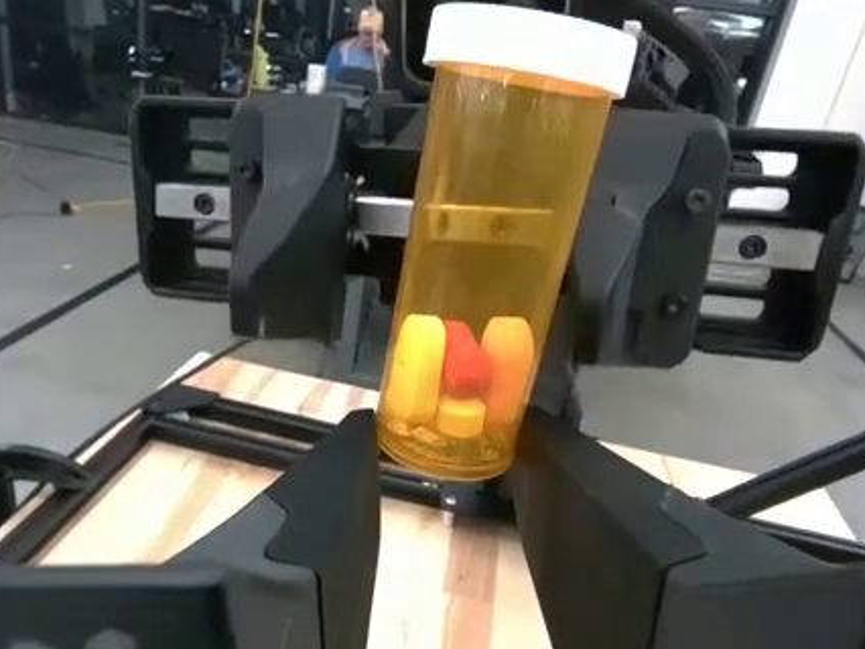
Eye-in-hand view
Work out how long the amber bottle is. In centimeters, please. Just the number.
6.5
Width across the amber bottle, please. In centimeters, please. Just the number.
2.3
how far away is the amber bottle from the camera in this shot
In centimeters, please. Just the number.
8.9
